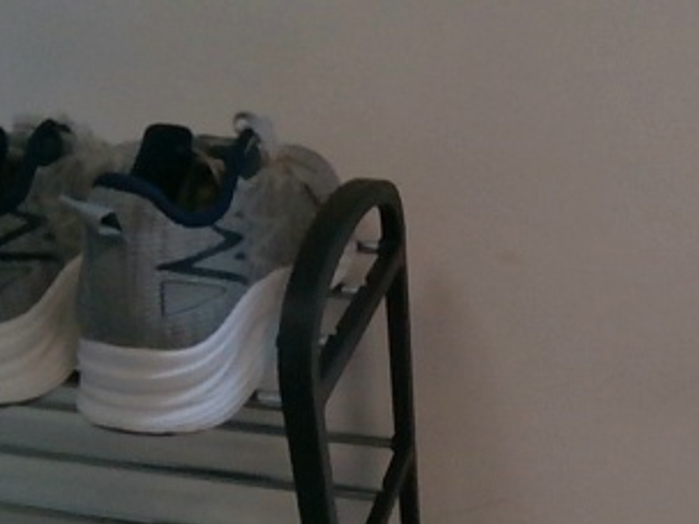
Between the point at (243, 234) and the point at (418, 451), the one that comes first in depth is the point at (243, 234).
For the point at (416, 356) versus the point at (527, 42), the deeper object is the point at (416, 356).
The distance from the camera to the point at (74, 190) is 439 mm.
